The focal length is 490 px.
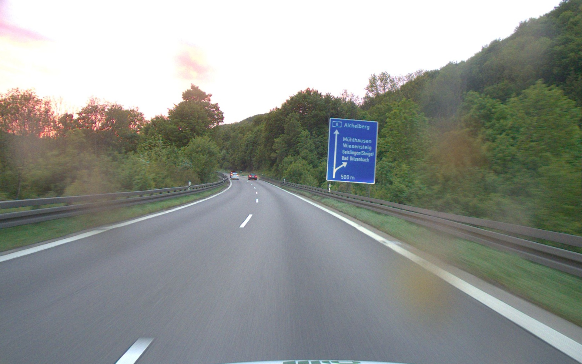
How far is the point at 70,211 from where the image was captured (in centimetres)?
1410

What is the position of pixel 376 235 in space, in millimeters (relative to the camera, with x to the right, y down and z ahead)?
(2360, 1585, 14404)

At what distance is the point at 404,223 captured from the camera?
15.3 meters

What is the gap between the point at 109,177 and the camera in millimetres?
42523

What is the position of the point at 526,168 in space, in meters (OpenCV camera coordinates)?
(15.98, -0.70, 33.94)

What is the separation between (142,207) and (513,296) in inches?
710

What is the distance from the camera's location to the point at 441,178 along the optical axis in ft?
91.7

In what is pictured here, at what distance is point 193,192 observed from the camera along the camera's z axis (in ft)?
119

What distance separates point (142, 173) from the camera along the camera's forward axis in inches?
1432

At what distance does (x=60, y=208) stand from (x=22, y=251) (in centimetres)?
328

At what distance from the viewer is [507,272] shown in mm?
7791

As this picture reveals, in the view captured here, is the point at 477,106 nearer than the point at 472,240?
No

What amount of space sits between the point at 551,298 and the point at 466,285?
1.36 m

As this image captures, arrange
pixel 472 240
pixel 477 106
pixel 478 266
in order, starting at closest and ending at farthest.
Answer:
pixel 478 266 < pixel 472 240 < pixel 477 106

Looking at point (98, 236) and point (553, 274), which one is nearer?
point (553, 274)

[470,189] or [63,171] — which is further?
[63,171]

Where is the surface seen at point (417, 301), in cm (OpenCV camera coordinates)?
(159, 152, 637)

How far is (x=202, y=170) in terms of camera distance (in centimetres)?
6814

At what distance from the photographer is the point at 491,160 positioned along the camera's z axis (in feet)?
123

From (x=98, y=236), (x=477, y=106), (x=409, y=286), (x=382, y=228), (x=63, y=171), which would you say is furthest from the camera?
(x=477, y=106)

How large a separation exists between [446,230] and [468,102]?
5310cm

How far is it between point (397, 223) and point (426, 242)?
393cm

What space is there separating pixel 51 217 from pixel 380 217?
1062cm
